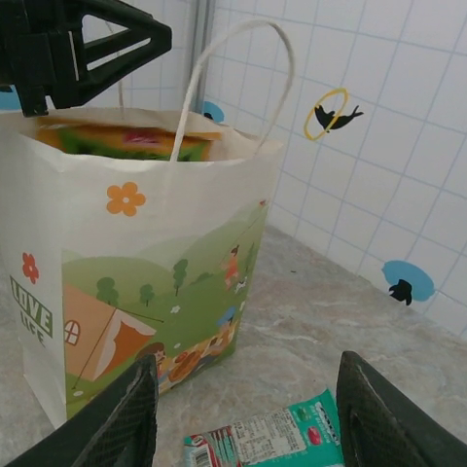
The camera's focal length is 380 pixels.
To make space for a caption beside the teal packet @ (267, 440), away from the orange-and-green packet @ (121, 141), should the image be padded on the left or right edge?

Right.

Scanning this photo from bottom to top, which of the teal packet @ (267, 440) or the orange-and-green packet @ (121, 141) do you reach last?

The orange-and-green packet.

Rotating the picture 90 degrees counterclockwise, which would sit farther right, the orange-and-green packet @ (121, 141) or the teal packet @ (267, 440)?

The teal packet.

Trimming one side off the image so that the part of the cream-white paper carrier bag @ (150, 282) is cut out, which side goes, the left or right?

Left.

Measuring horizontal pixel position from the image's left edge, is the teal packet @ (267, 440) farther from that edge than the orange-and-green packet @ (121, 141)?

Yes.

